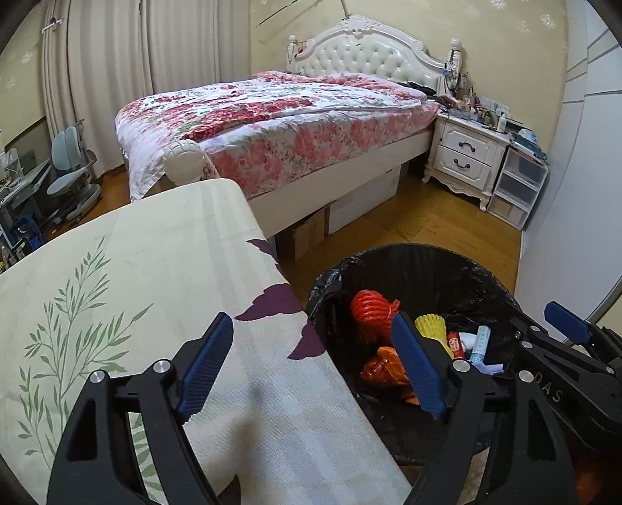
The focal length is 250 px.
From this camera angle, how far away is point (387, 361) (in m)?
0.246

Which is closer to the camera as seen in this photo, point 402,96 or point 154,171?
point 154,171

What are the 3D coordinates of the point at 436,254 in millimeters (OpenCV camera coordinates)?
(175, 2, 315)

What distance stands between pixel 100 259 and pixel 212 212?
0.459 feet

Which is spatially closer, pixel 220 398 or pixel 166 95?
pixel 220 398

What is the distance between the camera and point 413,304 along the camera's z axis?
322 mm

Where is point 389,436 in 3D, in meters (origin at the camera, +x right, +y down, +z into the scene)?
(0.071, 0.168, 0.172)

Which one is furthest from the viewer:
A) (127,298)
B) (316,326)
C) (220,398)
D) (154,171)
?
(154,171)

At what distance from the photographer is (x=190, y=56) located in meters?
1.885

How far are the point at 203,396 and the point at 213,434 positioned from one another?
0.049 m

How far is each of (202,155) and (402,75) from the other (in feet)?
6.582

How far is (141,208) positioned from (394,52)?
2.309 metres

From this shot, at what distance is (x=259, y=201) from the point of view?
2.353 feet

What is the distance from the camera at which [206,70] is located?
2.145 m

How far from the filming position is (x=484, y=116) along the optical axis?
1275 millimetres

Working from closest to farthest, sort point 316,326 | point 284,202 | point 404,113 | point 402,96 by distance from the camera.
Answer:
point 316,326, point 284,202, point 404,113, point 402,96

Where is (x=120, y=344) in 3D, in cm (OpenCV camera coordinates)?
(-13.8, 6.7, 13.1)

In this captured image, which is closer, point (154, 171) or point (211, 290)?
point (211, 290)

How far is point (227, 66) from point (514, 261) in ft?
11.335

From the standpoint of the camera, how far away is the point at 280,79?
6.296 ft

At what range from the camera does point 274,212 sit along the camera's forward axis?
0.792 metres

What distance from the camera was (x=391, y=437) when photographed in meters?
0.169

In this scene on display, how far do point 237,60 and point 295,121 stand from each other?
276.2 centimetres
